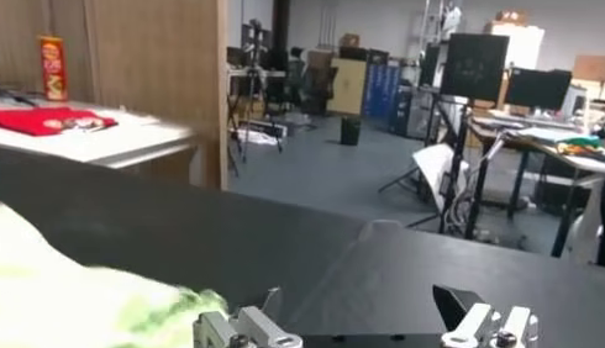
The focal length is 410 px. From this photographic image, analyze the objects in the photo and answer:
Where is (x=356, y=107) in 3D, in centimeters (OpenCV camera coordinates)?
(107.3, -129.0, 803.8)

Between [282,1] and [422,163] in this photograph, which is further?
[282,1]

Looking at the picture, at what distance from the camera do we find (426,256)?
53.2cm

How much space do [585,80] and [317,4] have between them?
15.835ft

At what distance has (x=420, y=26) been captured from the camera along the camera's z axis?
740.8cm

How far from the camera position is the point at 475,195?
2140 mm

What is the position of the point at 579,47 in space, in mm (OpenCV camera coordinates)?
(4584, -2101, 6421)

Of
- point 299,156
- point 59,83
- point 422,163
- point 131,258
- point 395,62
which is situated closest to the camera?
point 131,258

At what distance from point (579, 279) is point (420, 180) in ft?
10.387

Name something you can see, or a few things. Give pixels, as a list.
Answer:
- shirt (54, 323)

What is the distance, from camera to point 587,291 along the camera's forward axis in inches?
18.21

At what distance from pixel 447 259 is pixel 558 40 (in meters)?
7.644

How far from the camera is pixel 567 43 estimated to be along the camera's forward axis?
648.5cm

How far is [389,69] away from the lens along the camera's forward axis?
25.308 feet

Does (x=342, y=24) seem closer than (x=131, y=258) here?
No

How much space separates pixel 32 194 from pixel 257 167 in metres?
3.347

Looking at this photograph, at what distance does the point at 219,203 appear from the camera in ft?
2.182

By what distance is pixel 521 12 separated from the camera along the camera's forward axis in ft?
21.271
